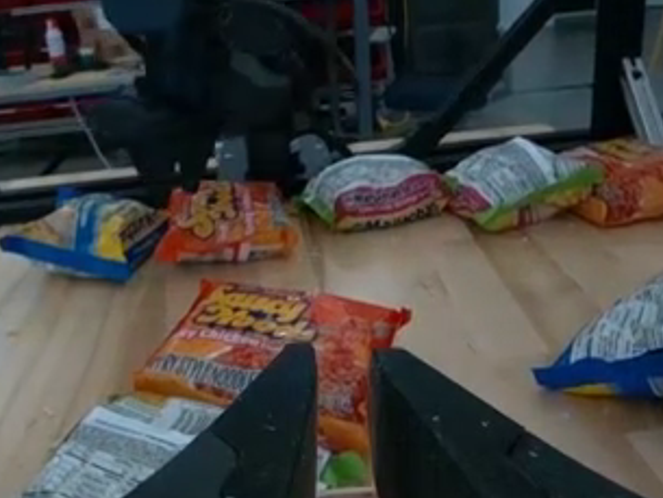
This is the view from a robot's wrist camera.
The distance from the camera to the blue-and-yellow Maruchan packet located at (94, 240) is 59.3 centimeters.
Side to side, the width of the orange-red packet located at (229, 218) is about 10.5 centimeters.
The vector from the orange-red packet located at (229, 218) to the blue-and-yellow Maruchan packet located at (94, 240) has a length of 11.5 centimeters.
